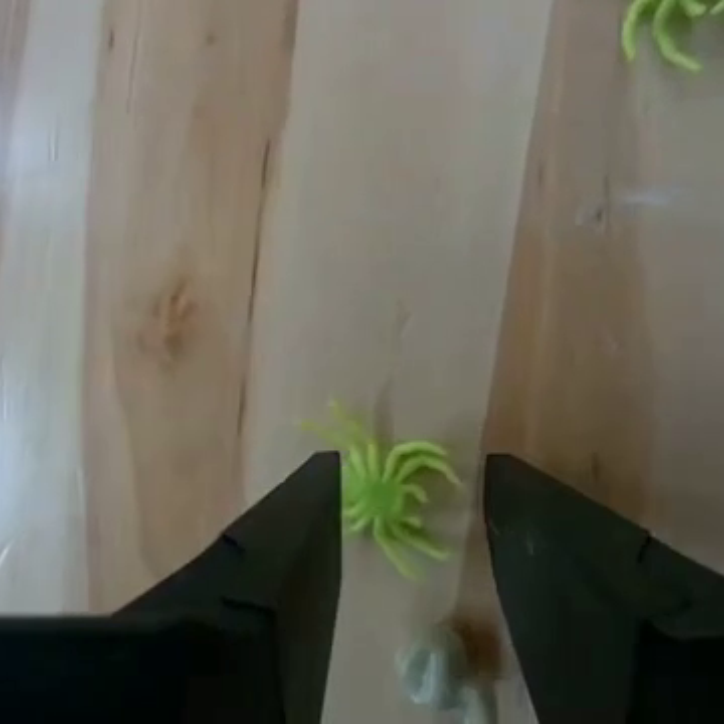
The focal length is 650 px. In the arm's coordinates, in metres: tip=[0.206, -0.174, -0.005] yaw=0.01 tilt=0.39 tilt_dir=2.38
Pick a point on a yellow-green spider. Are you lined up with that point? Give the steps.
Yellow-green spider: pixel (397, 499)
Spot straight below the gripper: (421, 474)
Error right in the picture ≈ -0.005 m
Error up in the picture ≈ -0.005 m
Picture right, in the arm's axes = (cos(yaw), sin(yaw)) = (cos(0.01), sin(0.01)) = (1.000, 0.010)
Picture up, in the arm's axes = (-sin(yaw), cos(yaw)) = (-0.010, 1.000)
Move = error right × picture right + error up × picture up = -0.005 × (1.000, 0.010) + (-0.005) × (-0.010, 1.000) = (-0.005, -0.005) m
New position = tip + move = (0.206, -0.174) + (-0.005, -0.005) = (0.201, -0.179) m
Distance to move = √((-0.005)² + (-0.005)²) = 0.007 m
Lined up (within 0.02 m)? 0.007 < 0.02, so yes
